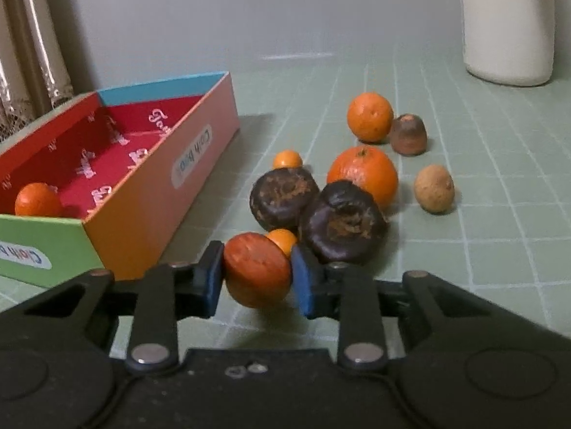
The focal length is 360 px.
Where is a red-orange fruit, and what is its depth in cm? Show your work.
Position in the image: (258, 270)
Edges: (254, 232), (261, 309)
Size in pixels = √((261 - 254)² + (309 - 232)²) = 77 px
Real size ≈ 2.8 cm
Distance = focal length × real size / size in pixels = 360 × 2.8 / 77 = 13.1 cm
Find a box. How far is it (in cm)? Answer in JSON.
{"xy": [151, 203], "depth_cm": 20.1}
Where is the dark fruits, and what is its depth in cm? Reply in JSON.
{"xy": [343, 222], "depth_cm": 17.5}
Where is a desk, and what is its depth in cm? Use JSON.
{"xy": [511, 232], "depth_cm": 16.9}
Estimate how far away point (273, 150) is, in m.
0.313
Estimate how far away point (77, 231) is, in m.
0.148
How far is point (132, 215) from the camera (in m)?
0.183
